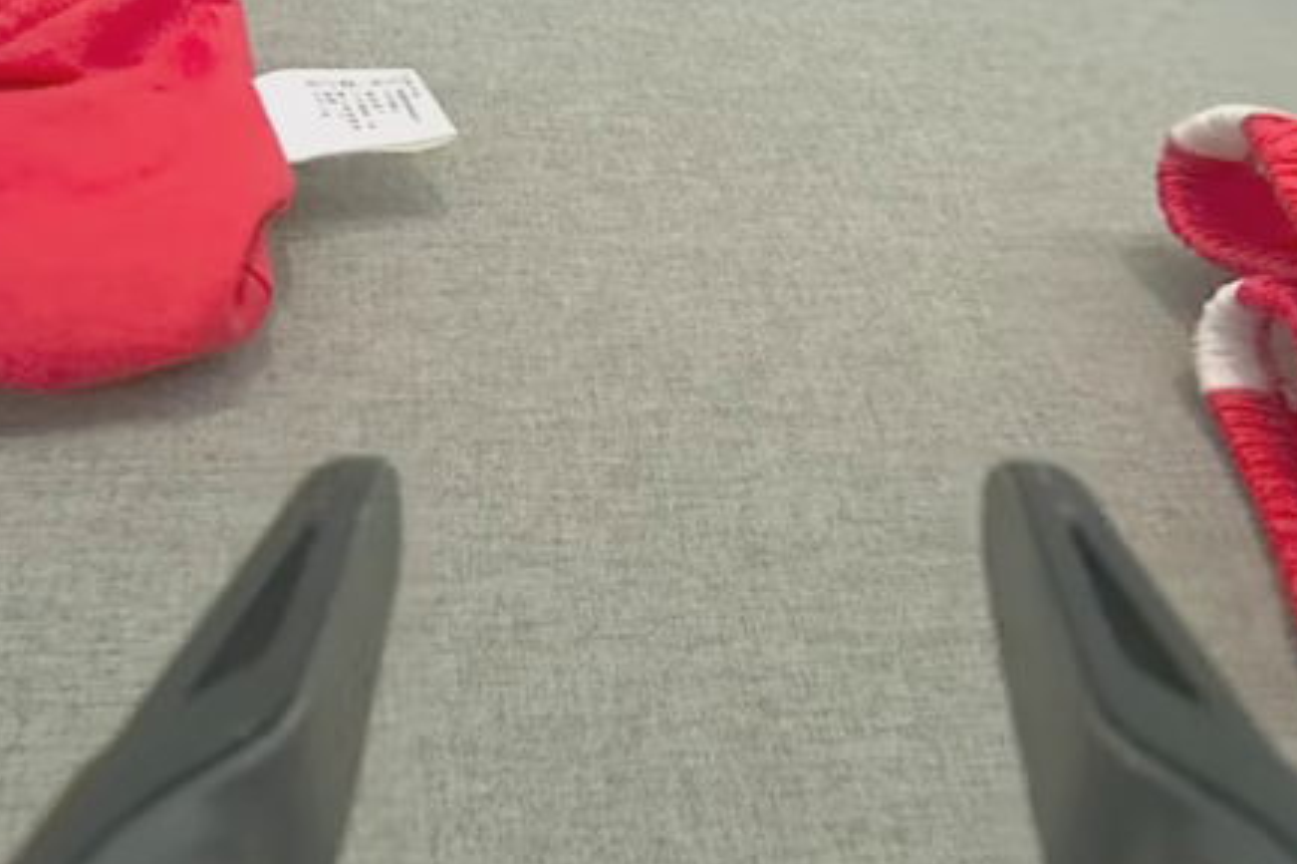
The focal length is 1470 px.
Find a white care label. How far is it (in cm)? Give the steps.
Pixel: (348, 109)
Edges: (270, 118), (434, 101)
Apparent size = sqrt((434 - 270)^2 + (118 - 101)^2) = 165 px
Physical size ≈ 3.0 cm
Distance = focal length * physical size / apparent size = 1470 * 3.0 / 165 = 26.7 cm
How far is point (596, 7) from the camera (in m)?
0.358
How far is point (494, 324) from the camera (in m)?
0.253
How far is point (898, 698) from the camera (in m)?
0.206
